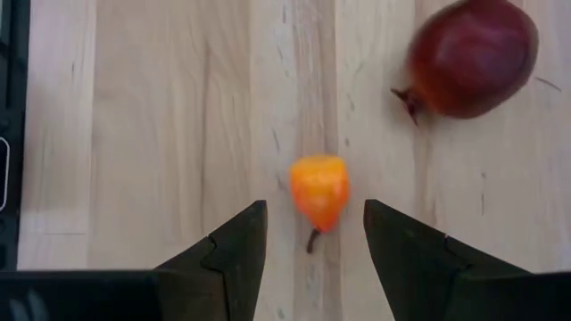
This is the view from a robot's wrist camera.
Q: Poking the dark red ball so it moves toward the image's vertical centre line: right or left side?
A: right
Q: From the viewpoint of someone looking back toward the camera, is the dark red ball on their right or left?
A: left
